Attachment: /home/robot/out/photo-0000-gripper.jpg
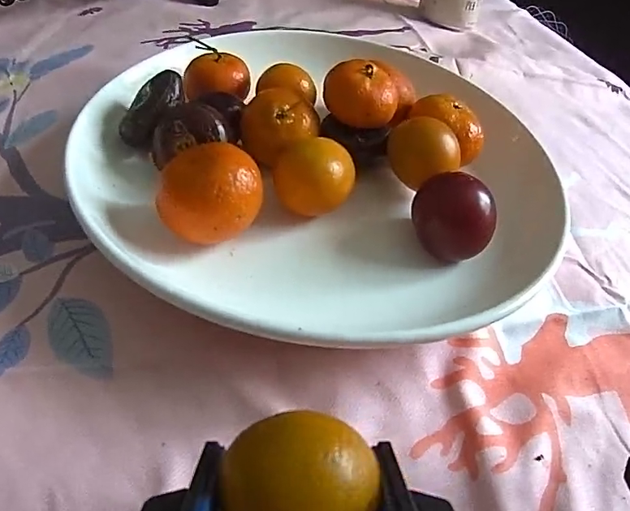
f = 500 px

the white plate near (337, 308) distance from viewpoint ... 20.0 centimetres
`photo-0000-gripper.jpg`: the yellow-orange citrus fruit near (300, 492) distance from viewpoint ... 8.7 centimetres
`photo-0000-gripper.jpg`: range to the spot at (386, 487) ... 9.5 centimetres
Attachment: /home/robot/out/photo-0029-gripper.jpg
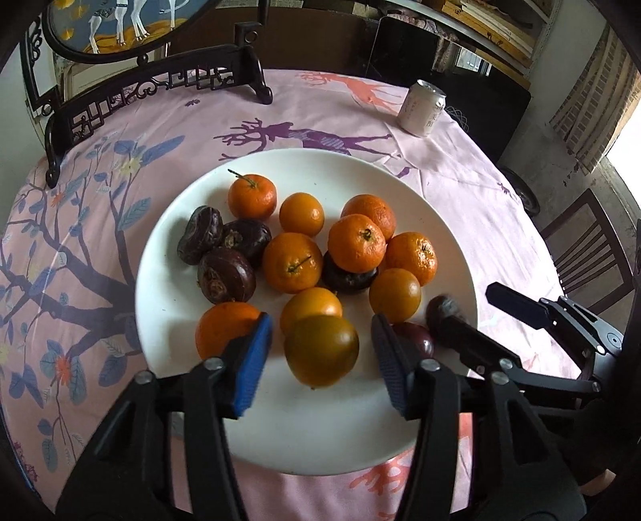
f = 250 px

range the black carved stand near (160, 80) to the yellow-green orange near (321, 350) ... 42.7 centimetres
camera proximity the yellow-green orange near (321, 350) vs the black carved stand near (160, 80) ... the yellow-green orange
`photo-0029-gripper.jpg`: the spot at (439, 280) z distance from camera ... 19.3 centimetres
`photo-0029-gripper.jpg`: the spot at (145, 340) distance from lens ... 10.8 centimetres
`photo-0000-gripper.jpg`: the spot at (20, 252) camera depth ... 20.9 centimetres
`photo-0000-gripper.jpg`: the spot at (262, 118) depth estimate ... 23.2 centimetres
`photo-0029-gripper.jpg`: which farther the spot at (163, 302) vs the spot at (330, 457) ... the spot at (163, 302)
